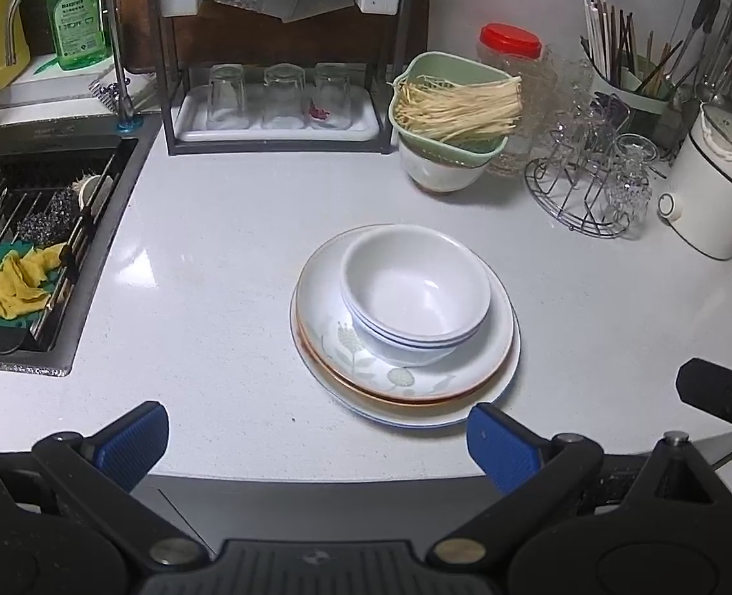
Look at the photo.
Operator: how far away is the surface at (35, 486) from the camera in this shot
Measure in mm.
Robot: 74
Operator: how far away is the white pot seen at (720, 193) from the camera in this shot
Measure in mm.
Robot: 535
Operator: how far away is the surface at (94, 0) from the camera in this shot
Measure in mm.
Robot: 569
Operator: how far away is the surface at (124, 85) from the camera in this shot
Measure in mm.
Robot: 568
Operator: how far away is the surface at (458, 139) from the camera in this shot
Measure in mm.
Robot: 516
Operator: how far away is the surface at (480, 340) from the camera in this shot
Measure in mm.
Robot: 396
